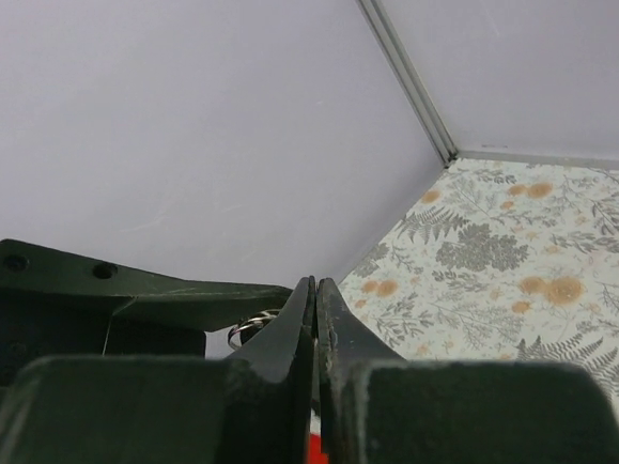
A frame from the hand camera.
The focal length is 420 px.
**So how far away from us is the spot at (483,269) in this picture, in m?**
Around 0.631 m.

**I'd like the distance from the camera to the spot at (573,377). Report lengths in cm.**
It's roughly 3.3 cm from the lens.

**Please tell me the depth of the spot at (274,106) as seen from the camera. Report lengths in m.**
Looks like 0.760 m.

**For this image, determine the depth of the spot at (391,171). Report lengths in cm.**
Close to 90.7 cm.

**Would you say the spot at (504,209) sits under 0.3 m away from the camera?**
no

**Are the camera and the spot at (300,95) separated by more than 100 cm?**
no

